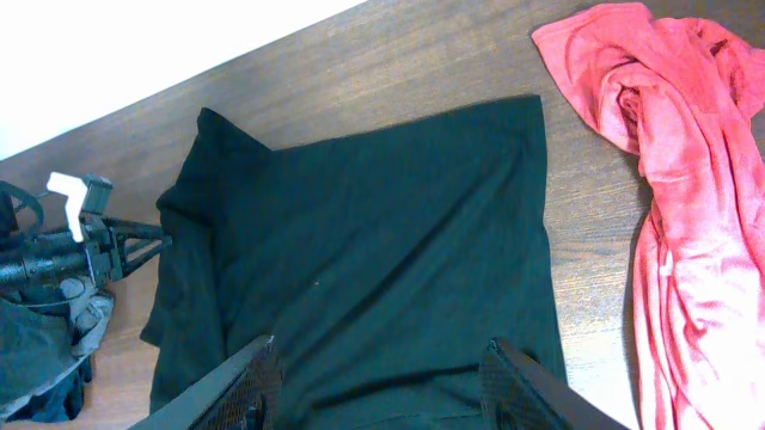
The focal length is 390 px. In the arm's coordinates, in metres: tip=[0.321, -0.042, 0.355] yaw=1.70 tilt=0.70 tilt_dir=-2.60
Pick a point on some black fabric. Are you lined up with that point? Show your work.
Black fabric: at (360, 249)
Where the gripper would land if lowered straight down: (482, 309)
Offset right in the picture: about -0.147 m
Offset up in the picture: about 0.072 m
Picture right, in the arm's axes = (cos(yaw), sin(yaw)) = (cos(1.70), sin(1.70)) = (-0.129, 0.992)
Picture up, in the arm's axes = (-sin(yaw), cos(yaw)) = (-0.992, -0.129)
Move = offset right * picture right + offset up * picture up = -0.147 * (-0.129, 0.992) + 0.072 * (-0.992, -0.129) = (-0.052, -0.155) m
New position = tip + move = (0.321, -0.042) + (-0.052, -0.155) = (0.269, -0.197) m
Length of the move = sqrt((-0.052)^2 + (-0.155)^2) = 0.163 m
Lined up (within 0.02 m)? 0.163 >= 0.02, so no
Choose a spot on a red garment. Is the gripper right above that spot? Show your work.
Red garment: at (660, 79)
Where the gripper would land if lowered straight down: (482, 309)
Offset right in the picture: about 0.180 m
Offset up in the picture: about 0.222 m
Picture right, in the arm's axes = (cos(yaw), sin(yaw)) = (cos(1.70), sin(1.70)) = (-0.129, 0.992)
Picture up, in the arm's axes = (-sin(yaw), cos(yaw)) = (-0.992, -0.129)
Move = offset right * picture right + offset up * picture up = 0.180 * (-0.129, 0.992) + 0.222 * (-0.992, -0.129) = (-0.243, 0.150) m
New position = tip + move = (0.321, -0.042) + (-0.243, 0.150) = (0.078, 0.108) m
Length of the move = sqrt((-0.243)^2 + 0.150^2) = 0.286 m
Lined up (within 0.02 m)? 0.286 >= 0.02, so no
